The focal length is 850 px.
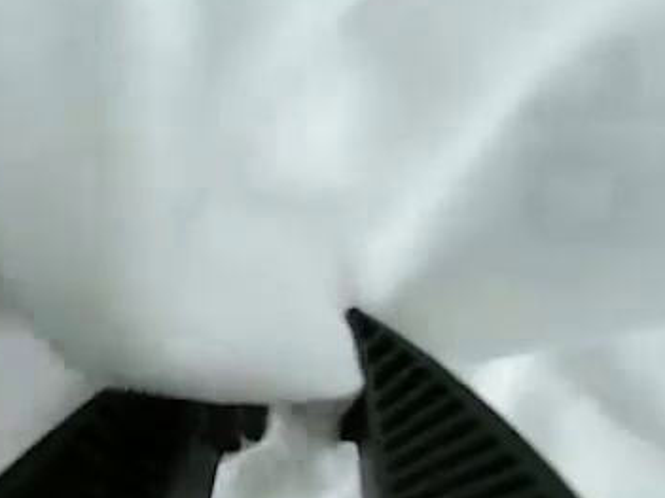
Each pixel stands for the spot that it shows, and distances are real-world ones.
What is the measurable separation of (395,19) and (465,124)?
0.017 m

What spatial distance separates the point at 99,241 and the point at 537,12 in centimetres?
6.4

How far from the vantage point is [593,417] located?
0.143 meters

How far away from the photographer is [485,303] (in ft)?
0.419

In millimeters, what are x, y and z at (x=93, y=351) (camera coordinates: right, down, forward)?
(-35, 15, 124)

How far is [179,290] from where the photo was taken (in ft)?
0.387

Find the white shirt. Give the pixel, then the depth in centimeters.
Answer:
(326, 106), 11.2 centimeters

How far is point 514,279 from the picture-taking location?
0.127 metres

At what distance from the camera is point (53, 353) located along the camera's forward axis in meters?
0.128

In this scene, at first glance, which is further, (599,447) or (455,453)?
(599,447)

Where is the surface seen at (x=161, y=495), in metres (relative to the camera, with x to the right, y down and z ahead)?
(-0.019, 0.027, 0.095)

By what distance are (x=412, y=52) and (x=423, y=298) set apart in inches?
1.44

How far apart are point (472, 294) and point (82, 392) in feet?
0.207

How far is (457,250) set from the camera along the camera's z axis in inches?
4.89

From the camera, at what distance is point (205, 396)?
0.122 meters

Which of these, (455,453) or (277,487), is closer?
(455,453)

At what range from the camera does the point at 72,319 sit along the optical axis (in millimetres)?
120
